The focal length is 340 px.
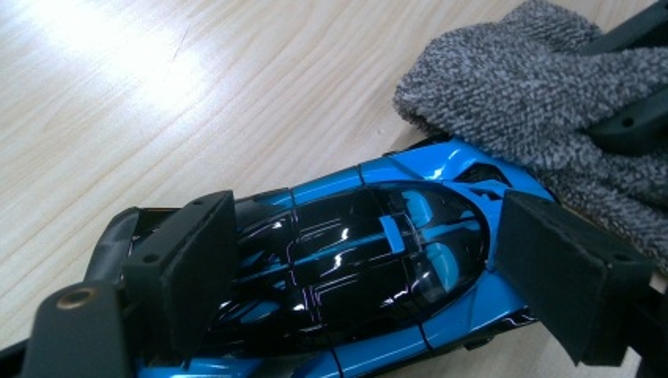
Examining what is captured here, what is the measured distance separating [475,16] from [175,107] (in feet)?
0.553

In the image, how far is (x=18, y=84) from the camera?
0.187 meters

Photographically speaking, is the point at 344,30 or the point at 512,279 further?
the point at 344,30

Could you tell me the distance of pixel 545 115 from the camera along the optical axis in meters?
0.112

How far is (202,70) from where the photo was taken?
18.3 centimetres

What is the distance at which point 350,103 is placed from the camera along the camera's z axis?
0.165 metres

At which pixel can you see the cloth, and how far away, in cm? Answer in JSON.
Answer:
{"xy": [534, 95], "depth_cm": 11.2}

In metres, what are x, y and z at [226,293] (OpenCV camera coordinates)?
(-0.026, 0.025, 0.083)

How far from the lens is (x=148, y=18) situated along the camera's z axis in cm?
20.7

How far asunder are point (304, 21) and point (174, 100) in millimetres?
86

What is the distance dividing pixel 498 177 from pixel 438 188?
2.4cm

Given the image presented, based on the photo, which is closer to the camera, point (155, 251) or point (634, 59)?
point (155, 251)

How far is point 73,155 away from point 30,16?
0.415 ft

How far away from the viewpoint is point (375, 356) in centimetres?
9.3

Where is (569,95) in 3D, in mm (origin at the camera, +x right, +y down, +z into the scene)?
(79, -31, 113)

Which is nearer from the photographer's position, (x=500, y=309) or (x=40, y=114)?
(x=500, y=309)

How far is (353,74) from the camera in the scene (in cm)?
17.4

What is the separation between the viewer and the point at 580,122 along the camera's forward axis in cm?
11.4
